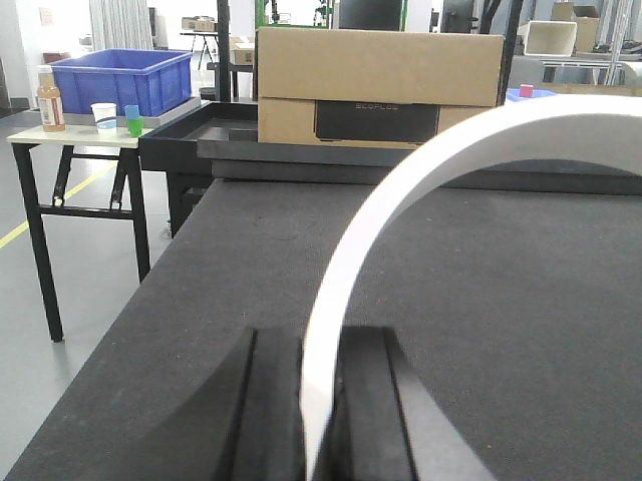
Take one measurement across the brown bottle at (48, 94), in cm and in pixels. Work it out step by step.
True size ≈ 22.0 cm
Edges: (44, 65), (54, 130)
Size in pixels = √((54 - 44)² + (130 - 65)²) = 66 px
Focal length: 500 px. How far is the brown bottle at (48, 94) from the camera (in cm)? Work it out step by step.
Depth = focal length × true size / size in pixels = 500 × 22.0 / 66 = 166.7 cm
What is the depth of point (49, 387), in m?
1.63
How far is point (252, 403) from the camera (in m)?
0.08
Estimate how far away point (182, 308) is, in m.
0.58
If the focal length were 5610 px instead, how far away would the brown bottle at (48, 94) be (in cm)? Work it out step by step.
Depth = focal length × true size / size in pixels = 5610 × 22.0 / 66 = 1870.0 cm
